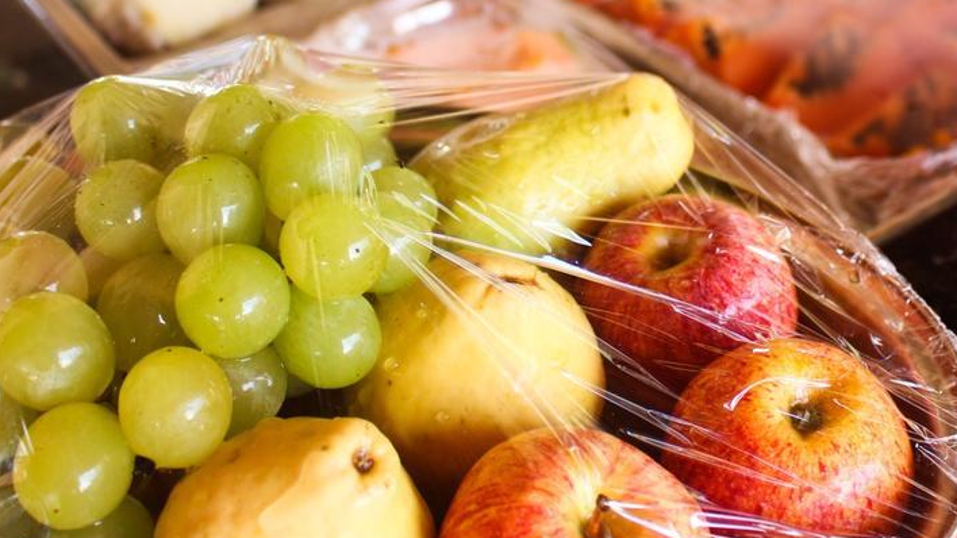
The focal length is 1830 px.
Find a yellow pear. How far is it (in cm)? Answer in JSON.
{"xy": [558, 165], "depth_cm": 70.3}
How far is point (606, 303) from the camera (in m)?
0.672
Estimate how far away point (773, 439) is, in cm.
63.2
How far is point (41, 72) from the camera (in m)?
0.957
